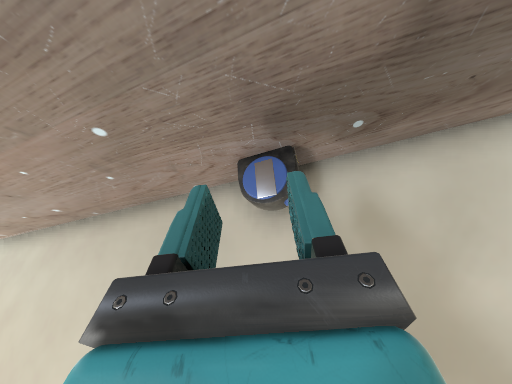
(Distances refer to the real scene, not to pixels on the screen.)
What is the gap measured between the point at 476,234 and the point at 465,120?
123 millimetres

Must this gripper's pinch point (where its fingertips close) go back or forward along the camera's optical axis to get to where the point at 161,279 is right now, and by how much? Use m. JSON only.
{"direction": "back", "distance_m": 0.064}

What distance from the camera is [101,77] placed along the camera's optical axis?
0.14 metres

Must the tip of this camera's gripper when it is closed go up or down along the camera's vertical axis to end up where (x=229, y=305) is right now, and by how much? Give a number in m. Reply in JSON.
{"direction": "down", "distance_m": 0.028}

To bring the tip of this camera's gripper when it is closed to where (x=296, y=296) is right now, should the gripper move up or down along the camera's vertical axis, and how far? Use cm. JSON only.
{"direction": "down", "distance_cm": 2.5}

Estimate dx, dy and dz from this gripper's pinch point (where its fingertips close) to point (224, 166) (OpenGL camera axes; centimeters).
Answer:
(-3.9, 4.0, -12.4)

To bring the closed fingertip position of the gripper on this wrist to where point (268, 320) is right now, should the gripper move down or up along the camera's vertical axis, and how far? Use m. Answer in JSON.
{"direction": "down", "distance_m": 0.030}

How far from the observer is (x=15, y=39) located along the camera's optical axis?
112 millimetres

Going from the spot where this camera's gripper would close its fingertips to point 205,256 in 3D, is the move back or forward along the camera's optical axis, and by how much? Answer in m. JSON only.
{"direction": "back", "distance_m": 0.029}

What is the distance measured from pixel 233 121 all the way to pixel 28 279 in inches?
21.61

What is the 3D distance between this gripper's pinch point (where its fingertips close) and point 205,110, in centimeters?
9.6

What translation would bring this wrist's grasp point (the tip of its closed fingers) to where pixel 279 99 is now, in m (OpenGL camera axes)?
(0.023, 0.085, -0.033)

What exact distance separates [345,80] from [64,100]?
8.78 inches

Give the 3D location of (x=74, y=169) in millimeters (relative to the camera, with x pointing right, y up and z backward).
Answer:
(-224, 28, -235)

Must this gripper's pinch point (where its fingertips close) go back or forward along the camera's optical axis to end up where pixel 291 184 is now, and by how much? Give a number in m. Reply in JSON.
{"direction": "back", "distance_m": 0.024}

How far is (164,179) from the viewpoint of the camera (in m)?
0.27

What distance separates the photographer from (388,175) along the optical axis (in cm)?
22.5

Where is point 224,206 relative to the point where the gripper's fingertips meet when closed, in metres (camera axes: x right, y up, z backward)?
(-0.045, -0.016, -0.158)

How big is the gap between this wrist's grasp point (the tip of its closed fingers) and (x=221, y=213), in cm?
16.5

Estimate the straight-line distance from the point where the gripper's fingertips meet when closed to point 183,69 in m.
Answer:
0.10
